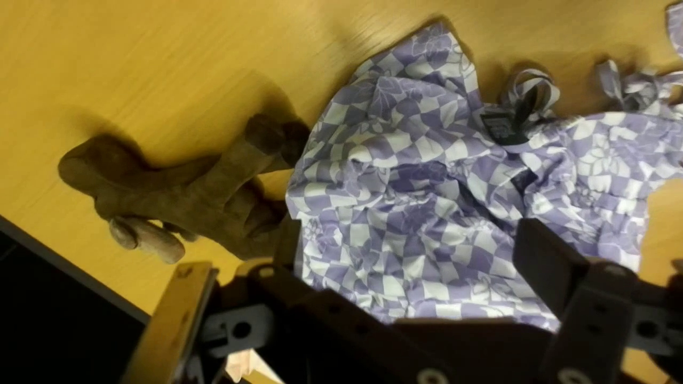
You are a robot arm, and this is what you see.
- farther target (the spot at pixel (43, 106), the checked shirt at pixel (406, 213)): the spot at pixel (43, 106)
